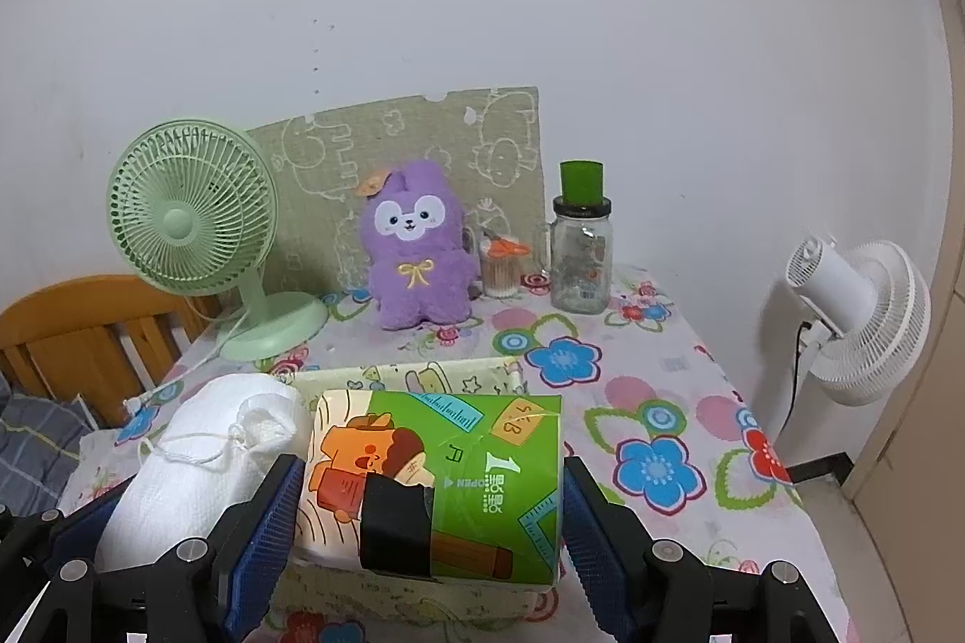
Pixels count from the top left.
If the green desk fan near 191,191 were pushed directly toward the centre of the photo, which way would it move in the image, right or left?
Right.
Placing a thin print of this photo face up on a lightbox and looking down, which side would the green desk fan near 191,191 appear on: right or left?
Left.
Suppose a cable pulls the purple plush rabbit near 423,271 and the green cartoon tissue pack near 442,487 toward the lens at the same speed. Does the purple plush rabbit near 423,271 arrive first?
No.
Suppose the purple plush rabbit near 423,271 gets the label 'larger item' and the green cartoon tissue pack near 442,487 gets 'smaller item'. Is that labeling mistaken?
No.
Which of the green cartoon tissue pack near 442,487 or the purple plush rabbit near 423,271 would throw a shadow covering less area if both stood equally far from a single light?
The green cartoon tissue pack.
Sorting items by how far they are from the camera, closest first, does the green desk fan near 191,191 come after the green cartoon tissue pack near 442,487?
Yes.
